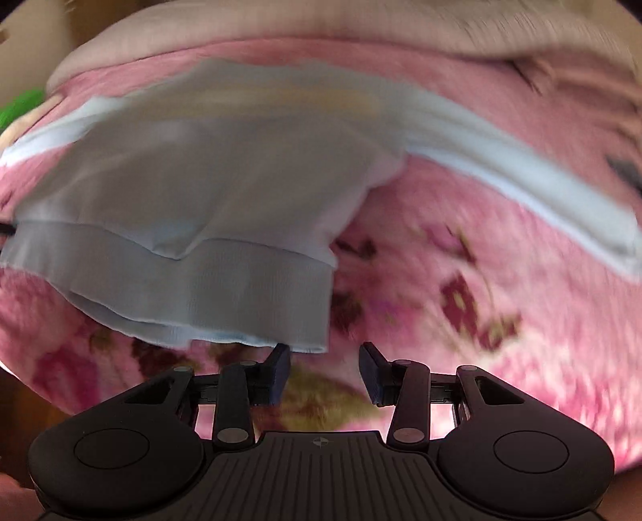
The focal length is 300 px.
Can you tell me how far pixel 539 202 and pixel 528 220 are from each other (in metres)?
0.04

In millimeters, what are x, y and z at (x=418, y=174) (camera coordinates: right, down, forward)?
(110, -114, 291)

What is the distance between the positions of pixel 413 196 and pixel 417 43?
521 mm

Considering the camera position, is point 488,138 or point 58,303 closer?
point 58,303

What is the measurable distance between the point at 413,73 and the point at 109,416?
0.66 meters

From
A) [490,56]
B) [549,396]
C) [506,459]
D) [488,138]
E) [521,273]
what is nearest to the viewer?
[506,459]

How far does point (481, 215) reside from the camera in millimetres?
263

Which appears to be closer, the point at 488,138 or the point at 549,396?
the point at 549,396

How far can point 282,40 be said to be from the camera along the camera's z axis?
54.0 centimetres

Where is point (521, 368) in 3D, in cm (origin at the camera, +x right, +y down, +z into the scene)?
(15.9, 6.8, 18.3)

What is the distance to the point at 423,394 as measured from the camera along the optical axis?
7.4 centimetres

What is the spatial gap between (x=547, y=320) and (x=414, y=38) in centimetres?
64.1

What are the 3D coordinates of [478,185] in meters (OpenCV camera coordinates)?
(0.184, -0.108, 0.287)

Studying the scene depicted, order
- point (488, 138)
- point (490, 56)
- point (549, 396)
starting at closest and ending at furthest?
1. point (549, 396)
2. point (488, 138)
3. point (490, 56)

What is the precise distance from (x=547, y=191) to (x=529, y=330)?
0.21 meters

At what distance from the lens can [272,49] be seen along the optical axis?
539 millimetres

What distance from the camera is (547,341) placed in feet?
0.64

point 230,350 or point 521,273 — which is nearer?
point 230,350

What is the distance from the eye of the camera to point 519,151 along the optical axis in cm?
32.1

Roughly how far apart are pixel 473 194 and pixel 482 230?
5.2cm

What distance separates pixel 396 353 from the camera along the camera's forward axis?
0.19 metres

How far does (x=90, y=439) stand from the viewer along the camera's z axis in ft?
0.15

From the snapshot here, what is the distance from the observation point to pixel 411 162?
11.94 inches
